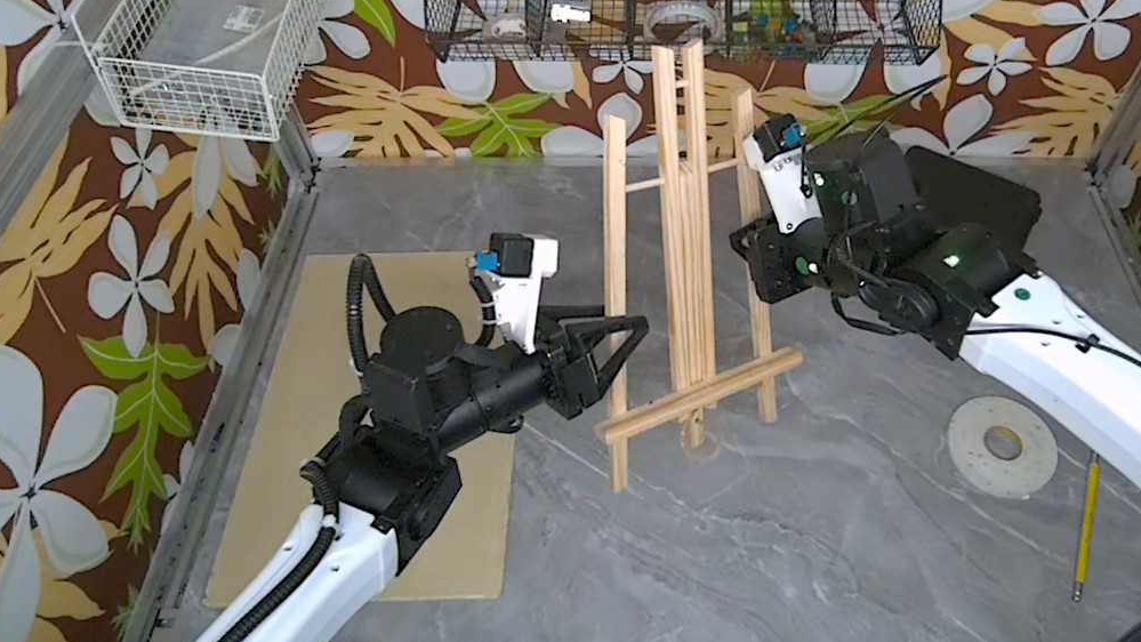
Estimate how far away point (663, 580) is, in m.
0.860
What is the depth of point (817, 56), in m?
0.980
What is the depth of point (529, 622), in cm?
83.5
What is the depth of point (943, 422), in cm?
96.6
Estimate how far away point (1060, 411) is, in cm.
51.5
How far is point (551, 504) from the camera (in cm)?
91.0
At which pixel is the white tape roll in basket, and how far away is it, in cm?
(682, 18), 100.0 cm
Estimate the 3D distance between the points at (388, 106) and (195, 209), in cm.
30.2
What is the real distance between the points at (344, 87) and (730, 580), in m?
0.819
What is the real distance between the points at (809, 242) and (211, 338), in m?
0.776
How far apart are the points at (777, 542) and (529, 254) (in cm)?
44.8
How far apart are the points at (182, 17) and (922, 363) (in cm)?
91.4
